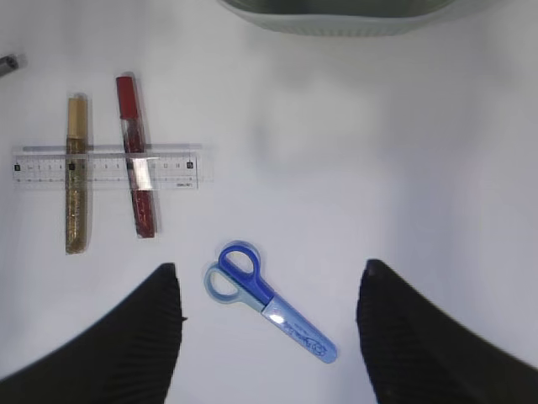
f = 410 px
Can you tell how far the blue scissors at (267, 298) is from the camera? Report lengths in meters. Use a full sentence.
The blue scissors at (267, 298) appears at a camera distance of 0.331 m.
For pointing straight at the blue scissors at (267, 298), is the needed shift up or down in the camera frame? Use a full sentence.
To point right at the blue scissors at (267, 298), the image-frame shift for the gripper is down.
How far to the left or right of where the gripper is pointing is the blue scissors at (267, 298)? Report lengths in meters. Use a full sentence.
I need to move sideways to line up with the blue scissors at (267, 298), and the move is 0.003 m right.
